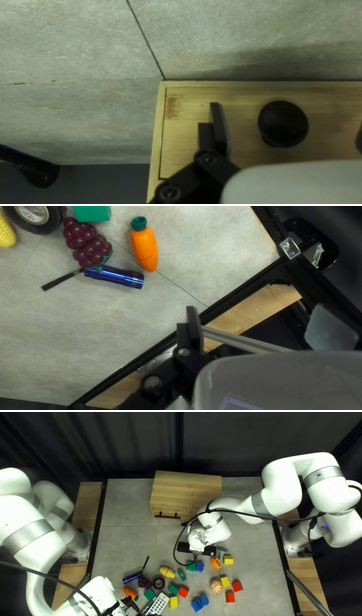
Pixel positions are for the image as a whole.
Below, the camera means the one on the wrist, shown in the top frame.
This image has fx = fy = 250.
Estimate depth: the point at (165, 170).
approximately 0.169 m

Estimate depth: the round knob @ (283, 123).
approximately 0.155 m

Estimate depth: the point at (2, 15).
approximately 0.150 m

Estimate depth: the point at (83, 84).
approximately 0.220 m

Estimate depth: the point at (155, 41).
approximately 0.164 m

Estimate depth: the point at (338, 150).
approximately 0.165 m

